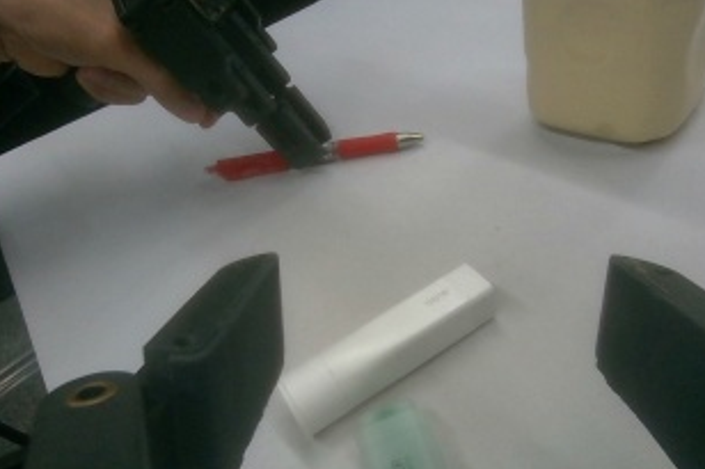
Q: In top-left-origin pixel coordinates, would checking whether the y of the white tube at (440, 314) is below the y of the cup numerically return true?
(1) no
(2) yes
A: (1) no
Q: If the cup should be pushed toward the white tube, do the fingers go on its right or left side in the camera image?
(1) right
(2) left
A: (1) right
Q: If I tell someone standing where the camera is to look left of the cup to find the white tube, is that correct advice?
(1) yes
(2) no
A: (1) yes
